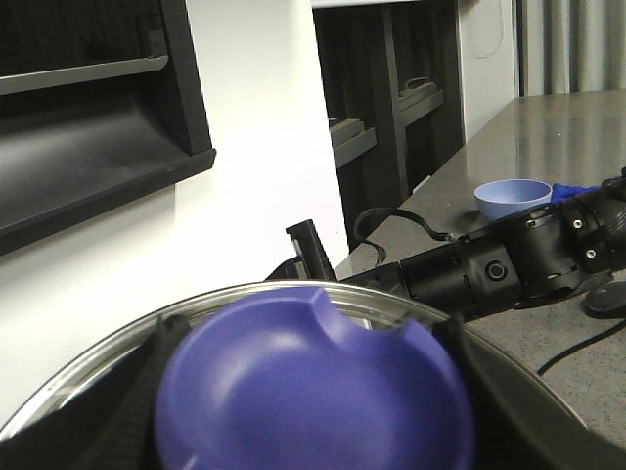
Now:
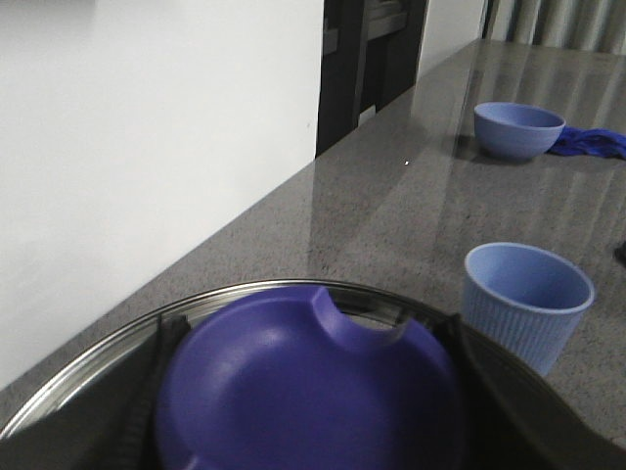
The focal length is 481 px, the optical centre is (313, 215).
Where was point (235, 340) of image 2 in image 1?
moved
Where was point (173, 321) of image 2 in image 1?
on the gripper
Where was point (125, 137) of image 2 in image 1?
[200, 282]
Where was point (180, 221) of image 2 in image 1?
hidden
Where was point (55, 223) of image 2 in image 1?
hidden
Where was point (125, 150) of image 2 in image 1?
[201, 289]
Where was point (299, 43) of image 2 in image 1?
[315, 180]
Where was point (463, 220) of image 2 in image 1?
hidden
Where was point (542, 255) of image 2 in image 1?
hidden
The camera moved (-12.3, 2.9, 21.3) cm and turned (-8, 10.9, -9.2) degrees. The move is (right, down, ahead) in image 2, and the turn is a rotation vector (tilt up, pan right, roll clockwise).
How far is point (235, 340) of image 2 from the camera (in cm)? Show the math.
In image 1: it moved, so can't triangulate
Depth by eye ≈ 9.5 cm
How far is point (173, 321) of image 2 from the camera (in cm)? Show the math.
In image 1: it moves with the camera, so can't triangulate
Depth by eye ≈ 10.1 cm
